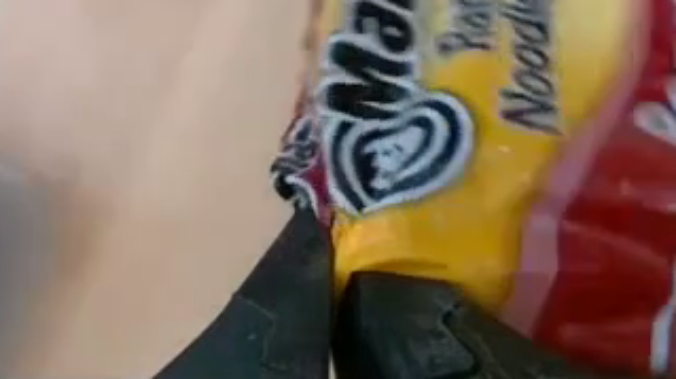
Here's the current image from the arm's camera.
Input: I need to know if the point at <511, 253> is closer than 6 inches to the camera.
Output: yes
Input: Is the distance from the camera to the point at <446, 53> smaller than the distance from the camera to the point at <316, 361>?
Output: no
Input: Checking: how far is the point at <251, 280> from my camera right now? Answer in a sentence.
Output: The point at <251, 280> sits about 3.2 inches away.
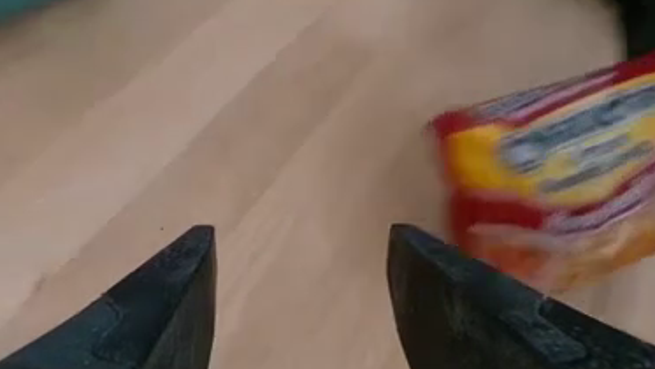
Input: I need to know if the point at <408, 289> is closer than 2 inches to the camera.
Output: no
Input: Is the distance from the camera to the point at <27, 111> smaller than the distance from the camera to the point at <432, 0>?
Output: yes
Input: Checking: how far is the point at <113, 250> from my camera right now? Answer in a sentence.
Output: The point at <113, 250> sits about 9.5 inches away.
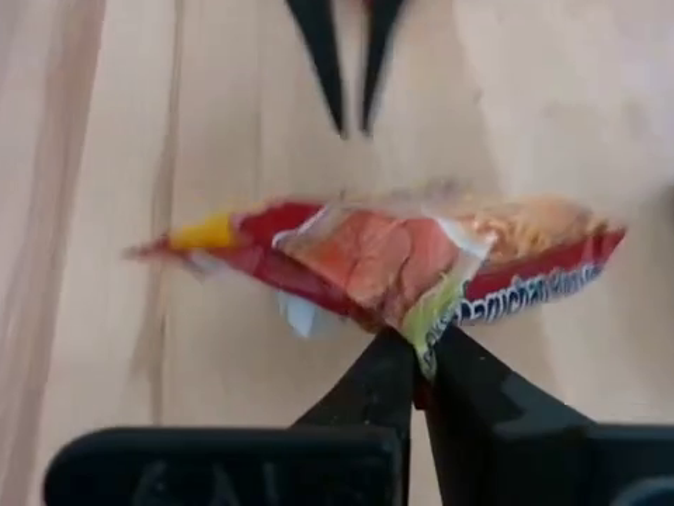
Input: I need to know if the point at <254, 99> is closer than 20 inches to the camera.
Output: yes
Input: Is the distance from the camera to the point at <596, 165> smaller than the distance from the camera to the point at <553, 323>?
Output: no
Input: Checking: how far is the point at <372, 49> from my camera right now? Answer in a sentence.
Output: The point at <372, 49> sits about 6.8 inches away.
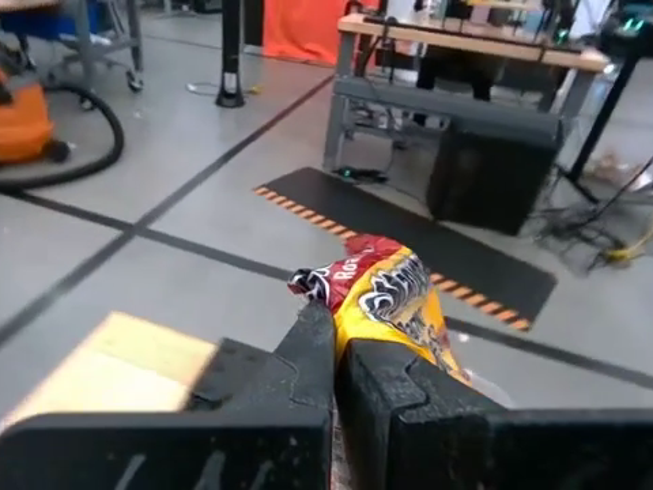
Input: I need to know if the point at <147, 203> is closer than 110 inches to the camera.
Output: yes
Input: Is the distance from the camera to the point at <298, 59> smaller than the distance from the camera to the point at <478, 218>?
Output: no
Input: Checking: how far is the point at <486, 181> from my camera right now? Answer in a sentence.
Output: The point at <486, 181> sits about 85.2 inches away.
